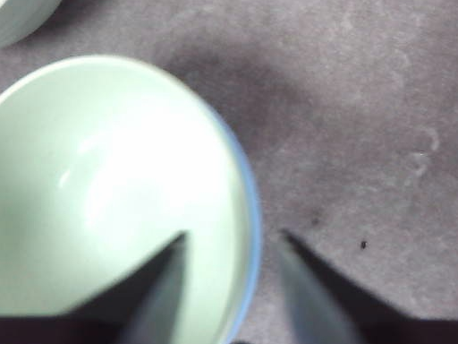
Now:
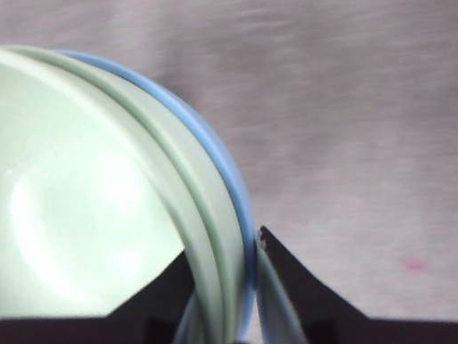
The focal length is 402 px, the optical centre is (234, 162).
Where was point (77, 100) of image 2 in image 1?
moved
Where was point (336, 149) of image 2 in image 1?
out of view
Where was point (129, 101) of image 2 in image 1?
moved
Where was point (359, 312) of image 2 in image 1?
on the gripper
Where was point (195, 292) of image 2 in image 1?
on the gripper
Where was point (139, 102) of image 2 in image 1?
moved
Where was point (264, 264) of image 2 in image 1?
on the gripper
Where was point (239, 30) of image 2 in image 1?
out of view
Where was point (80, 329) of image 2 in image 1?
on the gripper
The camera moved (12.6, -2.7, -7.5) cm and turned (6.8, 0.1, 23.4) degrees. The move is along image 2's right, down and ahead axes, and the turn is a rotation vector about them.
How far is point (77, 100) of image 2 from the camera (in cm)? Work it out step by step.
Same point in image 1: it moved, so can't triangulate
Depth by eye ≈ 10.3 cm
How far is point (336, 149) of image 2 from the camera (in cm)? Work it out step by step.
Same point in image 1: out of view, so can't triangulate
Depth by eye ≈ 23.2 cm
